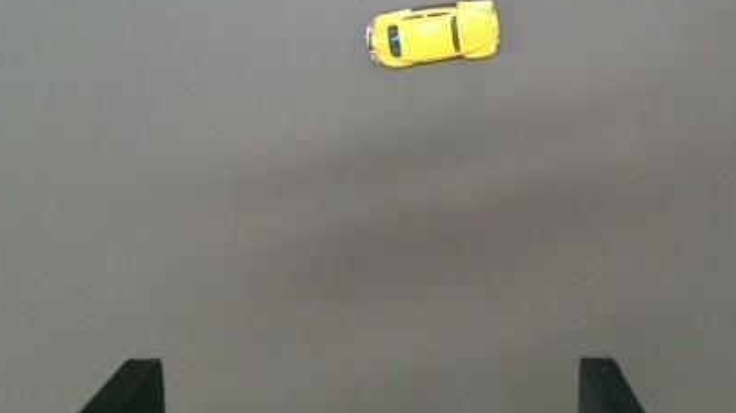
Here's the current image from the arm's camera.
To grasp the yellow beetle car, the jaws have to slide right.
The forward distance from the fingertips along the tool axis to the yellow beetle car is 0.413 m.
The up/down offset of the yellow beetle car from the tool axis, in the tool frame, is 0.083 m up.
